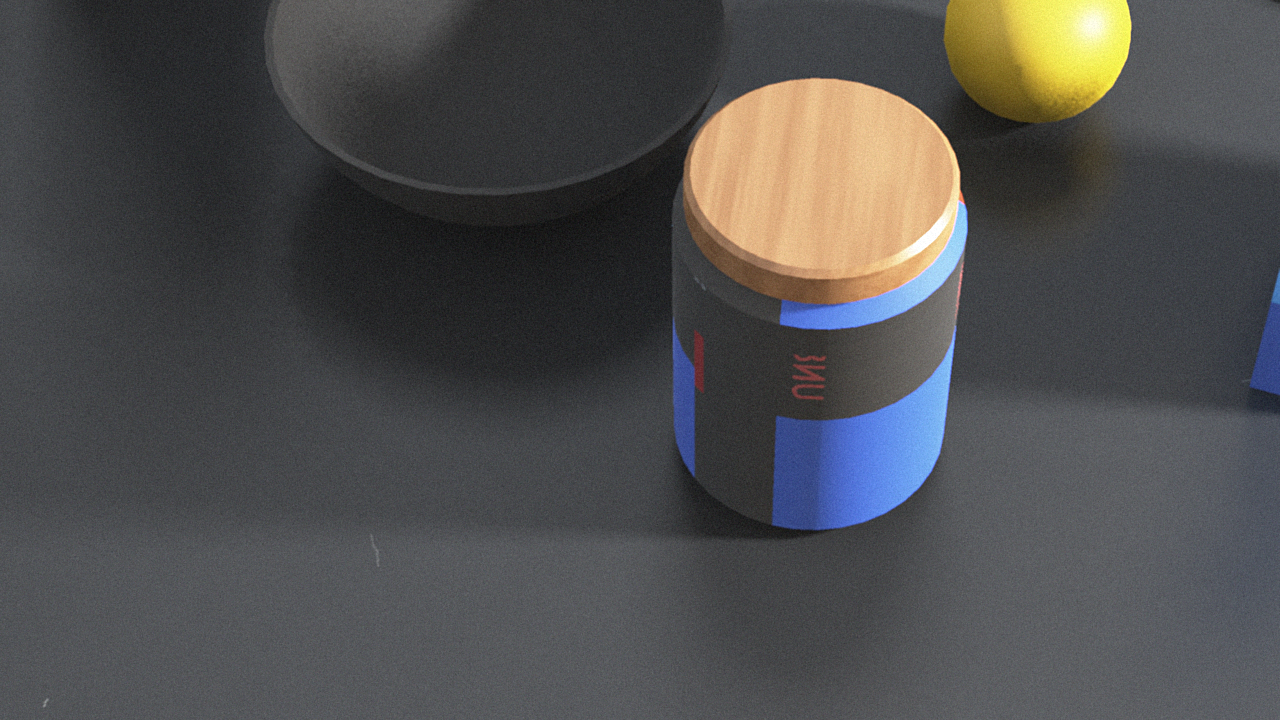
Find the depth of the jar at (815, 301). [cm]
76.4 cm
Find the depth of point (95, 390). [cm]
89.4 cm
Find the depth of point (544, 201). [cm]
88.2 cm
Find the depth of point (863, 320). [cm]
76.8 cm
Find the depth of point (706, 393). [cm]
81.7 cm
